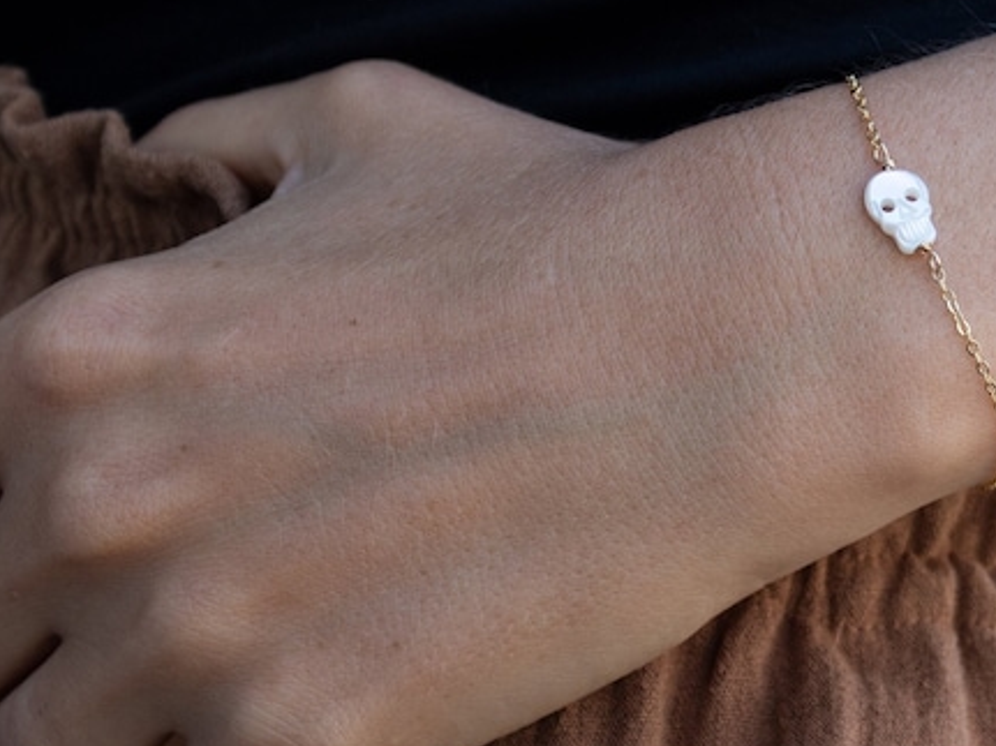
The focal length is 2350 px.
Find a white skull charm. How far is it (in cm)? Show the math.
Location: (900, 209)
Edges: (879, 172), (925, 245)
Span in the image = sqrt((925 - 879)**2 + (245 - 172)**2) = 86 px
Physical span ~ 1.2 cm
Depth = focal length * physical span / span in the image = 2350 * 1.2 / 86 = 32.8 cm
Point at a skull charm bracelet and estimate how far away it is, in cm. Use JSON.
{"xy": [913, 236], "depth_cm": 31.5}
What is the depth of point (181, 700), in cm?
33.3
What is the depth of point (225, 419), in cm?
32.9
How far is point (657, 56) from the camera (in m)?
0.37
